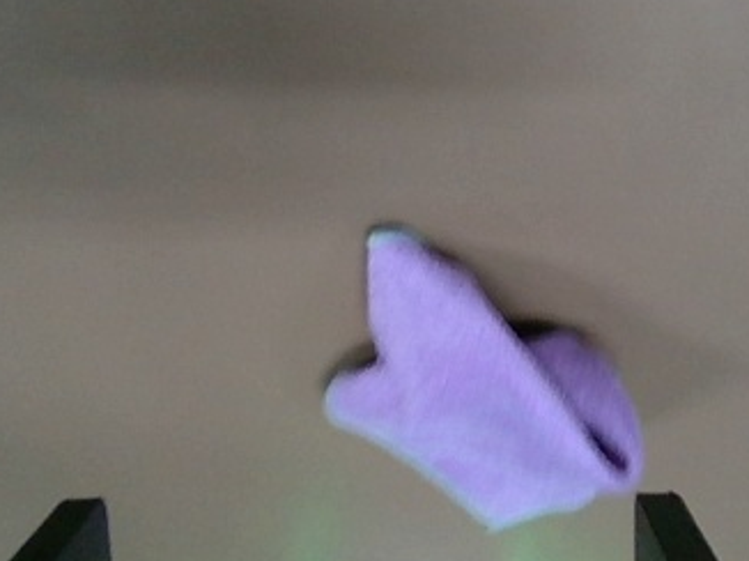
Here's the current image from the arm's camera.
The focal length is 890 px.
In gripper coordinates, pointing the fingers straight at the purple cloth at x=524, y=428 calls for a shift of 5.1 cm right and 7.0 cm down.
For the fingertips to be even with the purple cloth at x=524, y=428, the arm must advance 20.7 cm.
